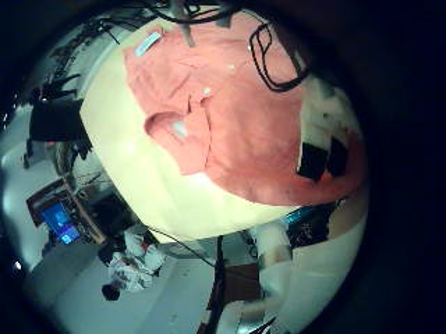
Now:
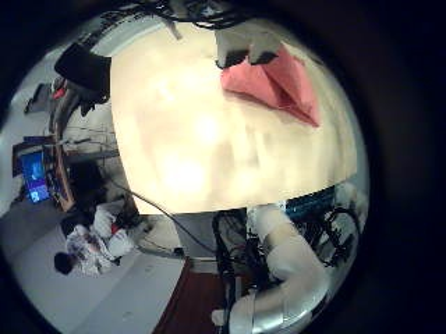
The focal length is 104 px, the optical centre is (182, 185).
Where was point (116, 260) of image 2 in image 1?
[155, 273]
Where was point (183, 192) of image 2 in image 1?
[186, 227]
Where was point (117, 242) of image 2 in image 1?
[151, 257]
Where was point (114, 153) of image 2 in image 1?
hidden
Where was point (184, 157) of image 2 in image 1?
[177, 203]
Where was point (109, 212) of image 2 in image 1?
[136, 234]
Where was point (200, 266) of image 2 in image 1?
[233, 261]
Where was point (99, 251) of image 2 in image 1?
[138, 269]
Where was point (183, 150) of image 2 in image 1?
[174, 198]
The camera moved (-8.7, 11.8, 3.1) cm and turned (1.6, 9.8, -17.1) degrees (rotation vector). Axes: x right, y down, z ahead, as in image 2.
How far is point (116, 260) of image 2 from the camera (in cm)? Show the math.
Match in image 1: (155, 273)
Lens distortion: too large to triangulate
Estimated depth ~ 89.8 cm
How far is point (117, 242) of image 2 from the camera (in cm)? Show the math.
Match in image 1: (151, 257)
Lens distortion: too large to triangulate
Estimated depth ~ 80.4 cm
